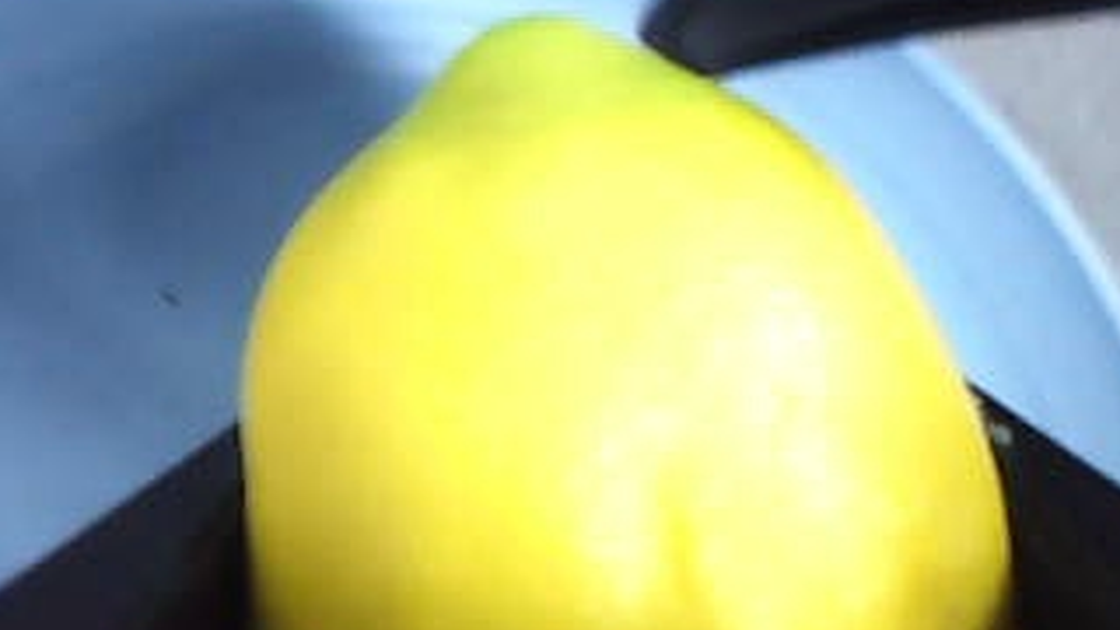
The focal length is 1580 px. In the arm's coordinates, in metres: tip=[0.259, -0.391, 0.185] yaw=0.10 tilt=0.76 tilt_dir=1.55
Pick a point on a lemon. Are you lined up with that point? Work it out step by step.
Lemon: at (624, 502)
Where the gripper would land, going straight down: (627, 438)
Gap right in the picture ≈ -0.005 m
Gap up in the picture ≈ -0.012 m
Picture right, in the arm's axes = (cos(yaw), sin(yaw)) = (cos(0.10), sin(0.10)) = (0.995, 0.100)
Picture up, in the arm's axes = (-sin(yaw), cos(yaw)) = (-0.100, 0.995)
Move = gap right × picture right + gap up × picture up = -0.005 × (0.995, 0.100) + (-0.012) × (-0.100, 0.995) = (-0.004, -0.012) m
Goal = tip + move = (0.259, -0.391) + (-0.004, -0.012) = (0.255, -0.403) m
Distance to move = √((-0.004)² + (-0.012)²) = 0.013 m
Lined up (within 0.02 m)? 0.013 < 0.02, so yes
